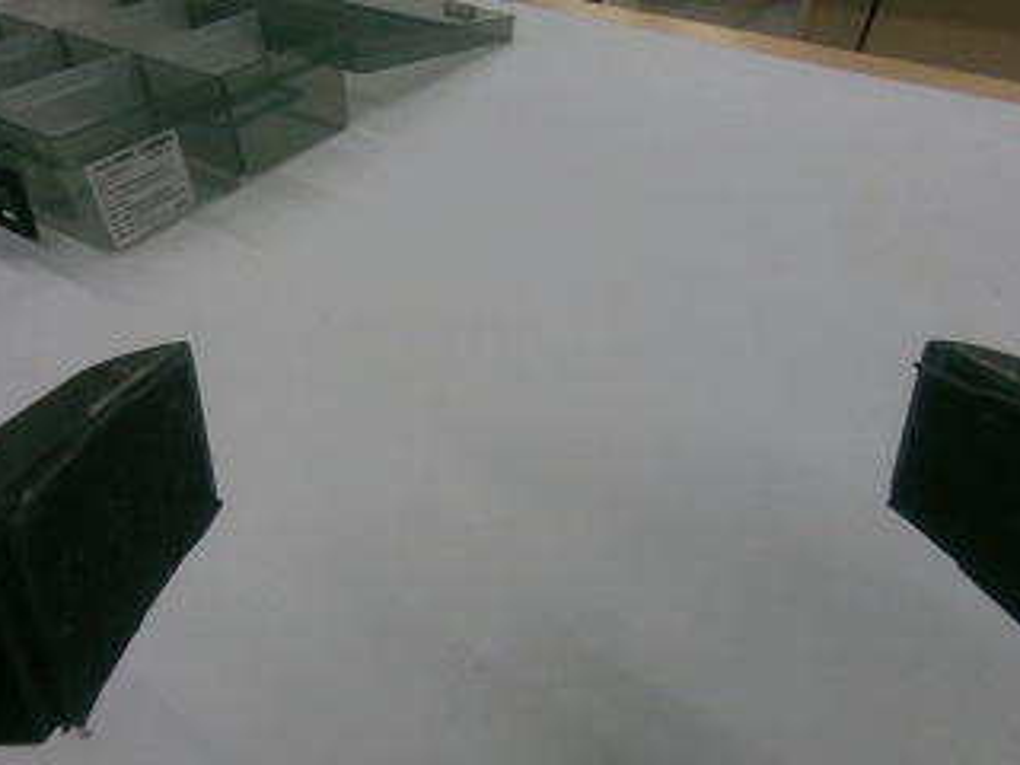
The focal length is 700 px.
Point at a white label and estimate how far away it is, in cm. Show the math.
Pixel: (138, 176)
Opposite edges: (101, 206), (186, 170)
Span in pixels = √((186 - 101)² + (206 - 170)²) = 92 px
Physical span ≈ 3.2 cm
Distance from the camera = focal length × physical span / span in pixels = 700 × 3.2 / 92 = 24.3 cm
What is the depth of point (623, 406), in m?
0.187
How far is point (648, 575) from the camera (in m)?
0.151
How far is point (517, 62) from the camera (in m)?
0.375
